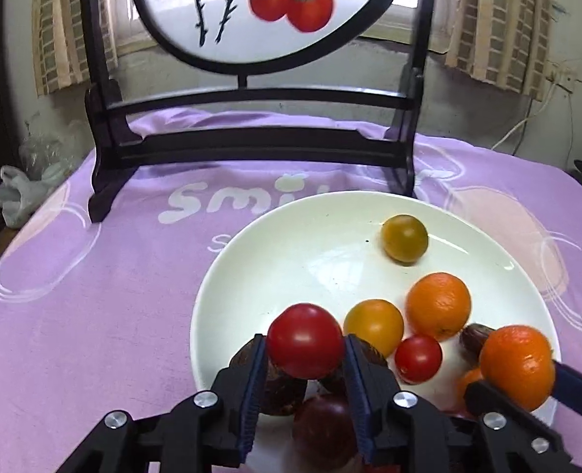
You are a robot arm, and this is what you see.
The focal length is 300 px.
greater camera distance (the spot at 364,161, the white plate near 289,251)	spot at 364,161
camera-to-red tomato near 306,346 distance (millimetres)	102
